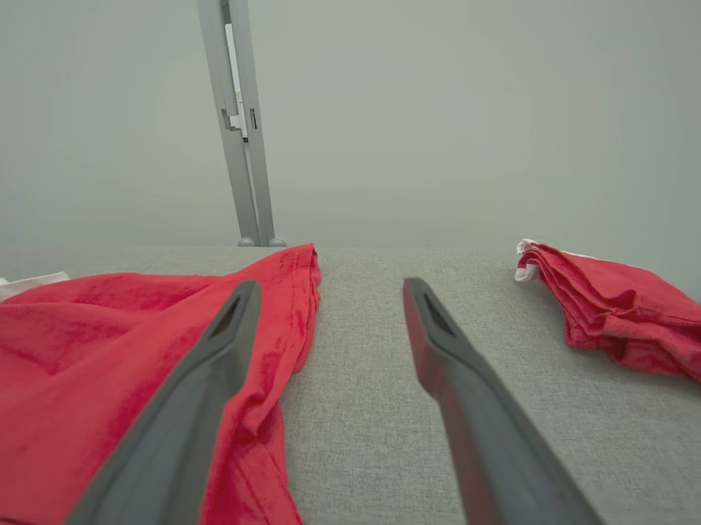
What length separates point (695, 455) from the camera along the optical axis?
8.66 inches

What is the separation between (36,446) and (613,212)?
0.878m

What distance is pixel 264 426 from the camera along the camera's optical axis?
212 millimetres

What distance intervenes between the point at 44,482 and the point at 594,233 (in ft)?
2.840

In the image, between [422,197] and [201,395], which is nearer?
[201,395]

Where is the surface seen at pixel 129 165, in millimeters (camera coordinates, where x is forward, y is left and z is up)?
(692, 449, 199)

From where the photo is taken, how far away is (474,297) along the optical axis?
353mm

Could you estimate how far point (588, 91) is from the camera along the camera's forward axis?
2.010ft

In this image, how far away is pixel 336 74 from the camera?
0.604 metres

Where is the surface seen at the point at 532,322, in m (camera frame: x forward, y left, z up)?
(0.323, -0.156, -0.052)

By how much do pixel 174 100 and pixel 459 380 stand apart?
2.389 ft

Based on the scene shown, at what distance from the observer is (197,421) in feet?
0.208

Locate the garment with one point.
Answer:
(71, 364)

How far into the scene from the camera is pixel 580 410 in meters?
0.245

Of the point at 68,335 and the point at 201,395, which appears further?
the point at 68,335

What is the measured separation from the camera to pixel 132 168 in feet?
2.282

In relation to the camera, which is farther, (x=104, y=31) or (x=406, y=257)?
(x=104, y=31)

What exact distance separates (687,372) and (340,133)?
559 mm
